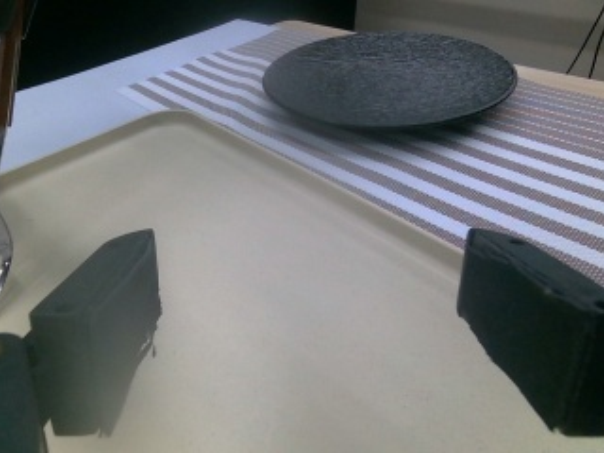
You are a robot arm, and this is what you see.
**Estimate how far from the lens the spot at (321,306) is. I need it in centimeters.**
Around 19.4 cm

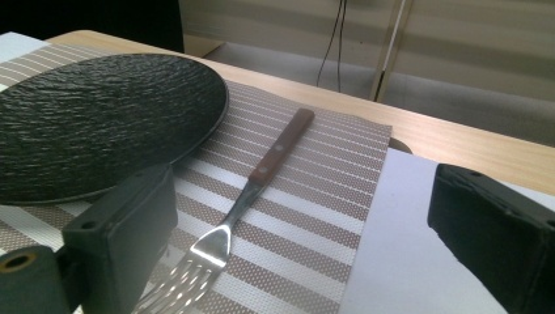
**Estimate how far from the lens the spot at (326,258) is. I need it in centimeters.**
Around 16.5 cm

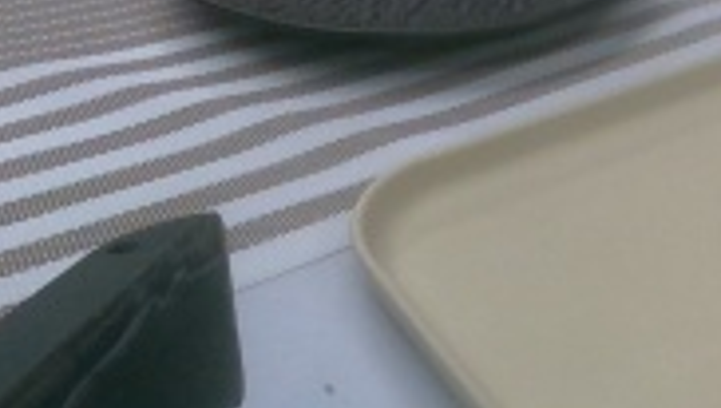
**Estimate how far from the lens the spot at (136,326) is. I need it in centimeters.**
Around 7.8 cm

